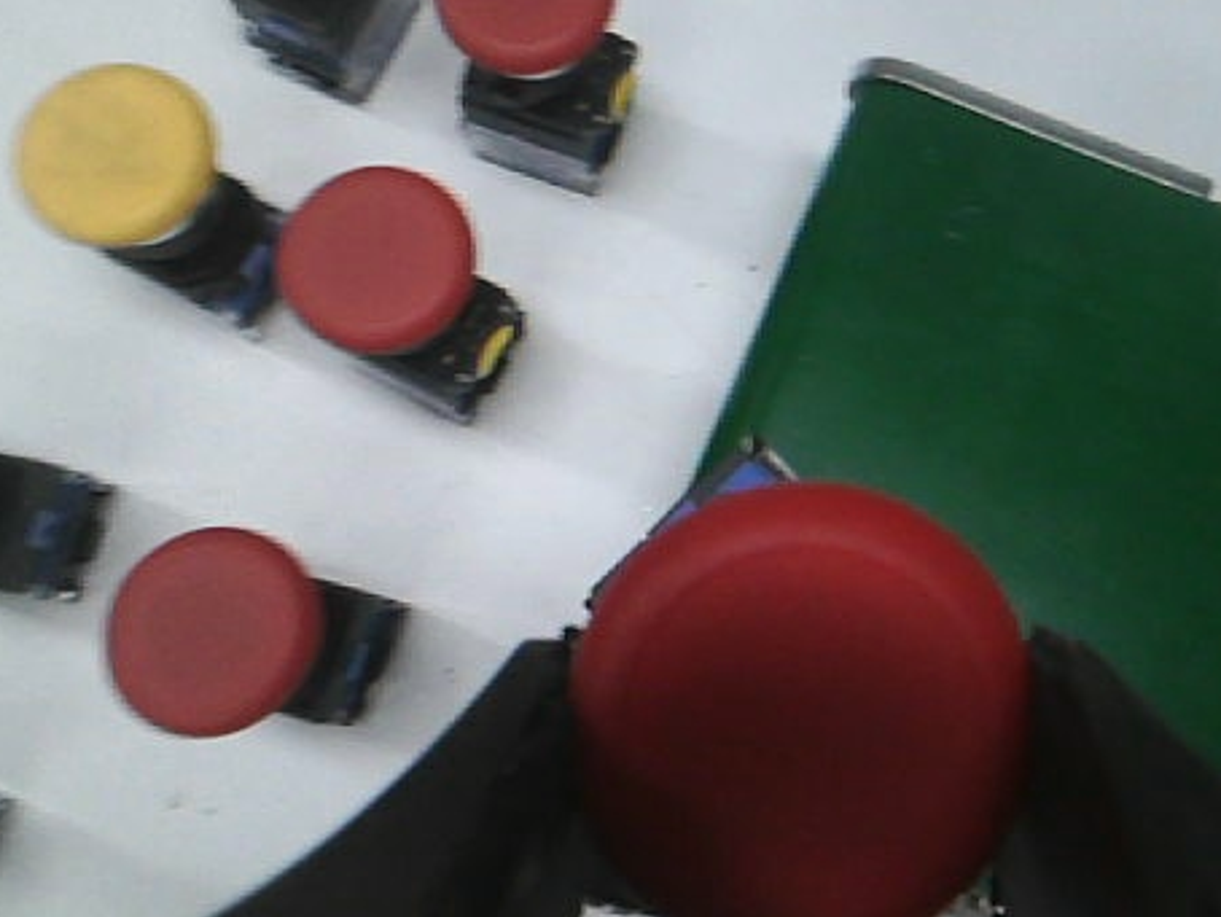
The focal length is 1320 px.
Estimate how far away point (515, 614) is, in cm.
32.2
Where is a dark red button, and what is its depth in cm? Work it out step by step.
Location: (377, 248)
Endpoints: (319, 188), (440, 333)
Apparent size = √((440 − 319)² + (333 − 188)²) = 189 px
True size ≈ 3.8 cm
Depth = focal length × true size ÷ apparent size = 1320 × 3.8 ÷ 189 = 26.5 cm
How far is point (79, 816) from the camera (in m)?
0.304
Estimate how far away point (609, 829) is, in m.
0.112
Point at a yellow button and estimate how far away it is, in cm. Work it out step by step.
Location: (114, 154)
Endpoints: (116, 65), (116, 246)
Apparent size = 246 − 65 = 181 px
True size ≈ 3.7 cm
Depth = focal length × true size ÷ apparent size = 1320 × 3.7 ÷ 181 = 27.0 cm
